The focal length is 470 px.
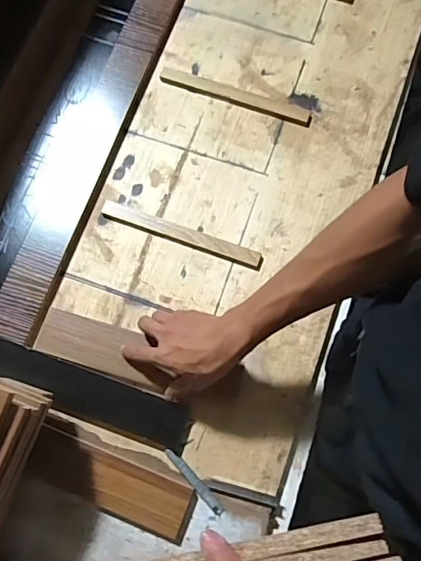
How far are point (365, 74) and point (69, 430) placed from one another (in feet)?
2.253

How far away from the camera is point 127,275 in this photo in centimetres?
66.1

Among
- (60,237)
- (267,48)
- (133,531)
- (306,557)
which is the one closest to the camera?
(306,557)

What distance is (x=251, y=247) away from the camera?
26.68 inches

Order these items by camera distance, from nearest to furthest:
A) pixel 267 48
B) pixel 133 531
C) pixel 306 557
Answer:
pixel 306 557
pixel 133 531
pixel 267 48

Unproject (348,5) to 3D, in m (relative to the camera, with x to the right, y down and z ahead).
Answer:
(0.224, -0.447, 0.792)

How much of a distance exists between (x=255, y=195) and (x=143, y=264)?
190mm

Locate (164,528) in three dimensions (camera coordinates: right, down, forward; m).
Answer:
(-0.055, 0.299, 0.558)

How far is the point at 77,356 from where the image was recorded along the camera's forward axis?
612mm

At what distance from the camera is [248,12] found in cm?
78.3

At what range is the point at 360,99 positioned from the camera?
0.743 meters

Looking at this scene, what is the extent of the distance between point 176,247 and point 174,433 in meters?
0.254

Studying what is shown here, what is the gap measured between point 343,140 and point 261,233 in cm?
19.5

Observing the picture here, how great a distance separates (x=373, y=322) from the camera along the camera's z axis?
0.473 meters

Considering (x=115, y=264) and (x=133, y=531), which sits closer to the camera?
(x=133, y=531)

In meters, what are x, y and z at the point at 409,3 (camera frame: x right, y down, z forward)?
(0.325, -0.452, 0.801)

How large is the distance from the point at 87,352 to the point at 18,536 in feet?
0.766

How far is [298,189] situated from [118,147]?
10.75 inches

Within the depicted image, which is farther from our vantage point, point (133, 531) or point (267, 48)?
point (267, 48)

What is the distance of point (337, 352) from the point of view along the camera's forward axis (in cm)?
58.1

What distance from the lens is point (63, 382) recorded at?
608 mm

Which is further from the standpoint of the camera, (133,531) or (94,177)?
(94,177)

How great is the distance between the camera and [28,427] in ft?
1.559
